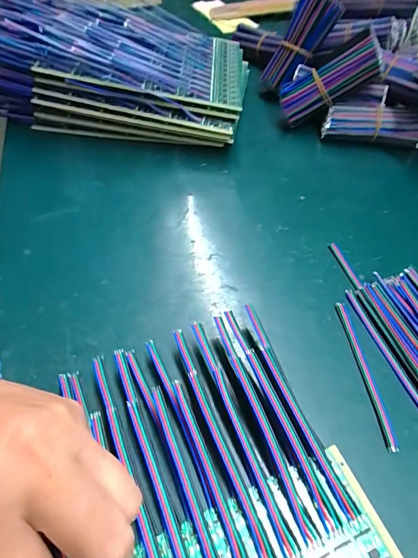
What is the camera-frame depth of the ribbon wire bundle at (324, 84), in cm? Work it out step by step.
Edge pixels: (281, 116), (380, 47)
True size across the view ≈ 13.0 cm
Apparent size = √((380 − 281)² + (116 − 47)²) = 121 px
Focal length ≈ 370 px
Distance = focal length × true size / apparent size = 370 × 13.0 / 121 = 39.8 cm
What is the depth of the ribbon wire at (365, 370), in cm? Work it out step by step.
Edge pixels: (340, 302), (394, 453)
True size across the view ≈ 10.2 cm
Apparent size = √((394 − 340)² + (453 − 302)²) = 160 px
Distance = focal length × true size / apparent size = 370 × 10.2 / 160 = 23.6 cm
